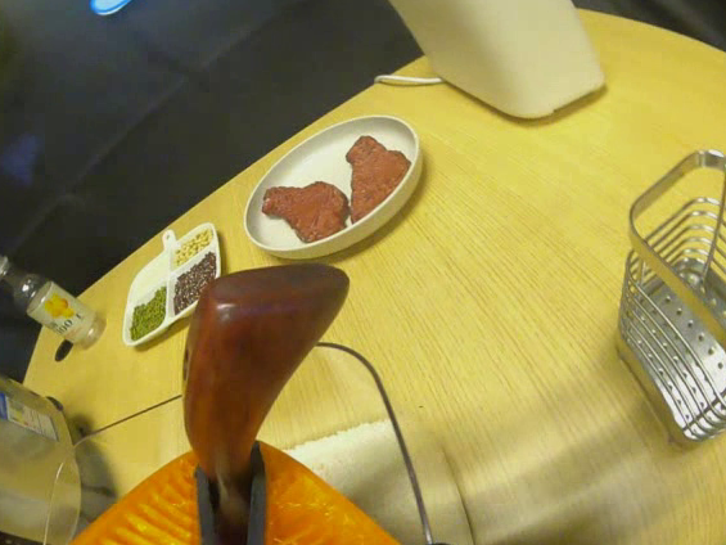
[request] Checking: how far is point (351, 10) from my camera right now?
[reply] 53 cm
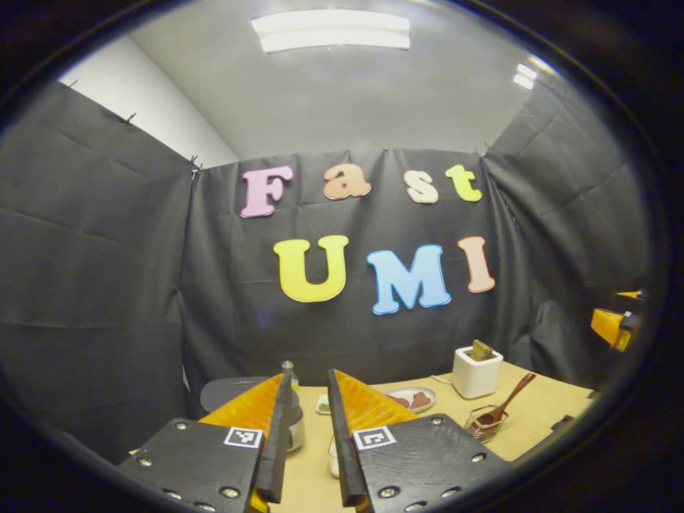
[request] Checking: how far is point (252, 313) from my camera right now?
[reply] 98 cm
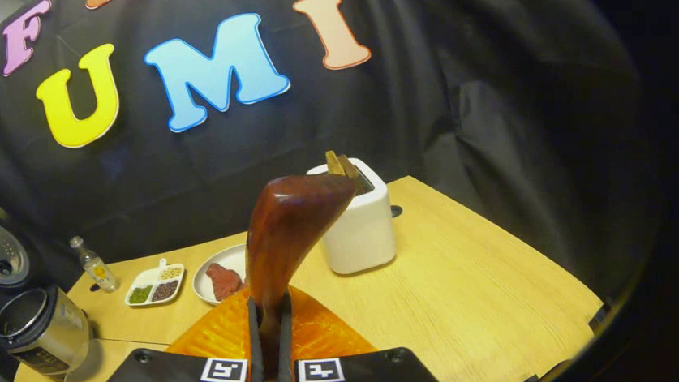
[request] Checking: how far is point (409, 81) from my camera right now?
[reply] 74 cm
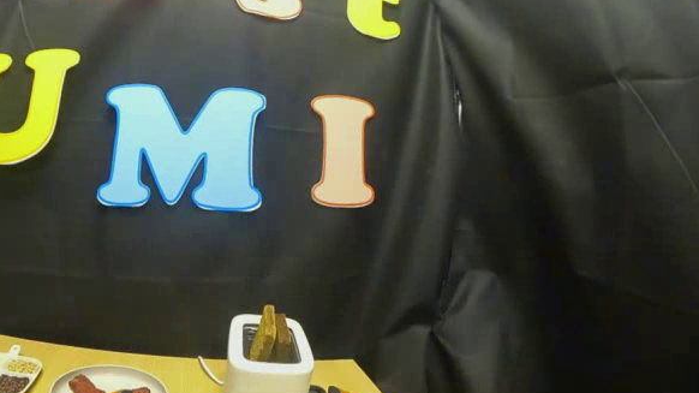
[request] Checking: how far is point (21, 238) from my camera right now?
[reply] 60 cm
